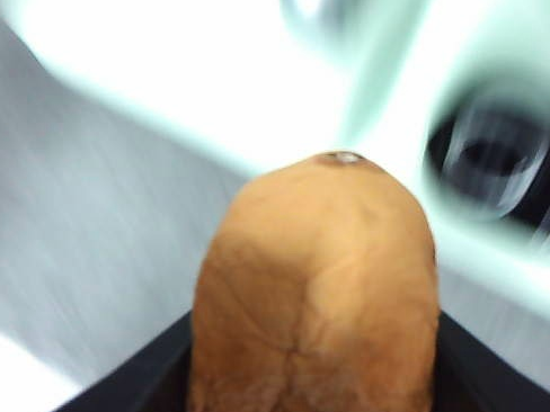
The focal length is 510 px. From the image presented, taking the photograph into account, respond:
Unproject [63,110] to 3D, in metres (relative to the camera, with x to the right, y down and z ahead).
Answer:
(-0.139, -0.063, 0.346)

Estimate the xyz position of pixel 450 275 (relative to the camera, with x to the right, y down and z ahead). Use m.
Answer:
(0.095, 0.038, 0.271)

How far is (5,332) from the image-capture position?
39.0cm

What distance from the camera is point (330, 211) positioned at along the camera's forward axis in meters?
0.086

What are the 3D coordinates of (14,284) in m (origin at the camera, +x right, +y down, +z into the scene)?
(-0.187, 0.056, 0.381)

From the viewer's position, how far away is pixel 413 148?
0.699 ft

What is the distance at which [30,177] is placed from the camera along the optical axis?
0.363 m

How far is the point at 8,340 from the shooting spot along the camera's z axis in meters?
0.391

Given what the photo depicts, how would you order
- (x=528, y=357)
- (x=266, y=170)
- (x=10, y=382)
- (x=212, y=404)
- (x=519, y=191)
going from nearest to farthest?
(x=212, y=404)
(x=519, y=191)
(x=266, y=170)
(x=528, y=357)
(x=10, y=382)

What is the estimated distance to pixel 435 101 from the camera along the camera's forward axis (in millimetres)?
207

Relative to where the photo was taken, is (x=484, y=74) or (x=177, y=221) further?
(x=177, y=221)

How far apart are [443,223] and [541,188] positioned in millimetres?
41

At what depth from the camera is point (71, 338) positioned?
369 millimetres

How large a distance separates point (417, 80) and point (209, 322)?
0.505ft

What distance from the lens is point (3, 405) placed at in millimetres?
401

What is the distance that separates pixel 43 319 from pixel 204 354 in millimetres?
326

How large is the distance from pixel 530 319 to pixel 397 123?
13.3cm

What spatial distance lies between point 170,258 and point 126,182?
0.187ft

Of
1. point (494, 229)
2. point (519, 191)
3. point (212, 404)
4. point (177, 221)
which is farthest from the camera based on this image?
point (177, 221)

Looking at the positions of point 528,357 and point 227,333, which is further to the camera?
point 528,357

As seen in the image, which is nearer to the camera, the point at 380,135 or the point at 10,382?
the point at 380,135

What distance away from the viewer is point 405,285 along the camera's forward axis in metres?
0.084

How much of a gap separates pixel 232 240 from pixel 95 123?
0.276 meters
